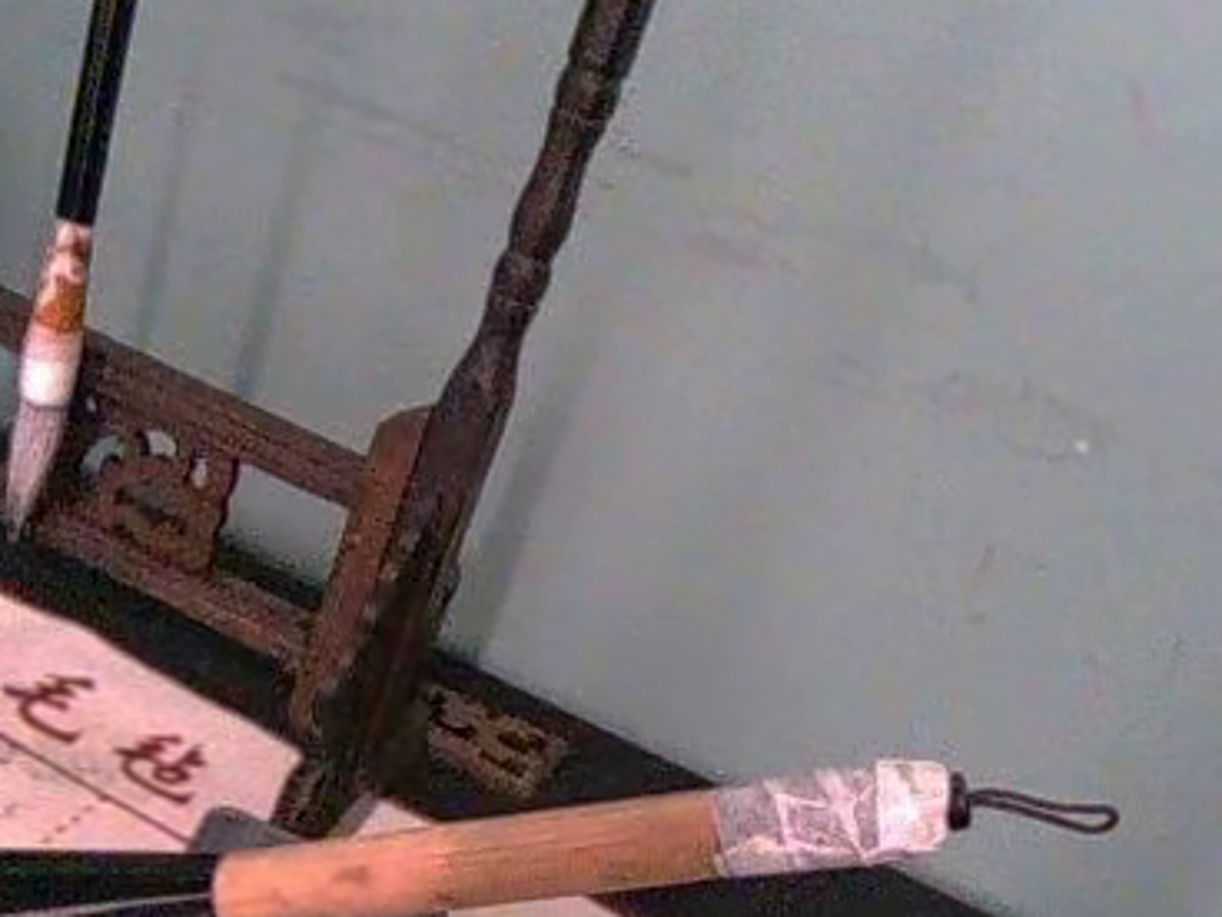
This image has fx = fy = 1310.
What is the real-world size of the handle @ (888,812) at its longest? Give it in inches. 5
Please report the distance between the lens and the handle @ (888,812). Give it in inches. 7
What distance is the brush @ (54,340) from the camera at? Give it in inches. 12
